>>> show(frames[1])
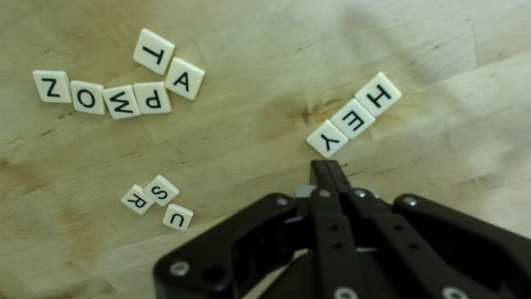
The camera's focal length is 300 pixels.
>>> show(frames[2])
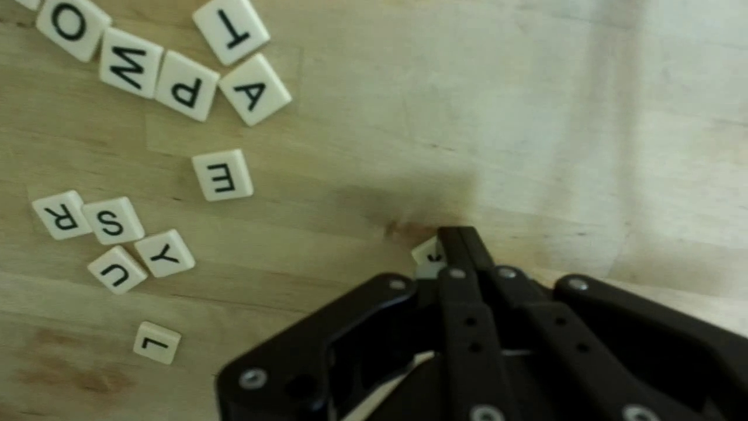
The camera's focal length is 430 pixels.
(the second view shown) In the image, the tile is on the left.
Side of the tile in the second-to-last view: left.
